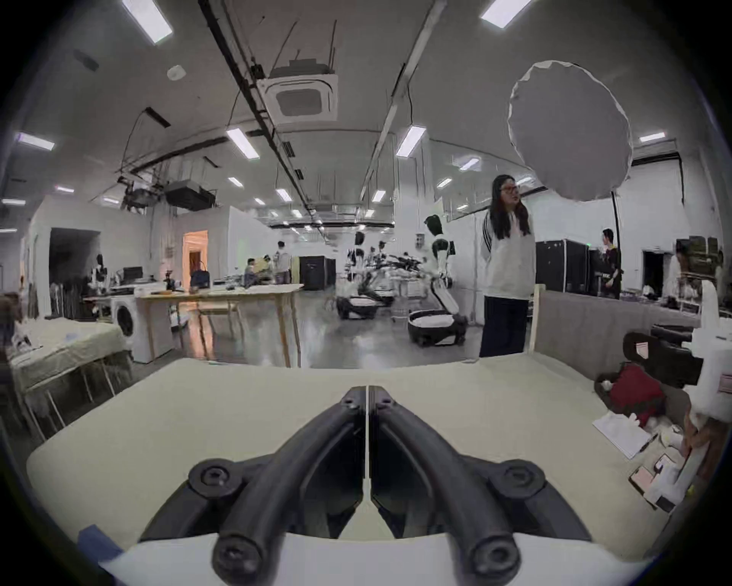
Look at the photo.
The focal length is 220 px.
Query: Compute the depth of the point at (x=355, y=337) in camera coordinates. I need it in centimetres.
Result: 286 cm
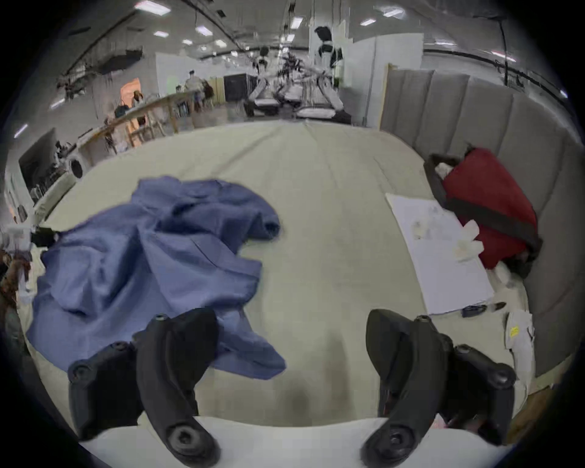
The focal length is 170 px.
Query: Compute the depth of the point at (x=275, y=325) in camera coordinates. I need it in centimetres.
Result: 13 cm
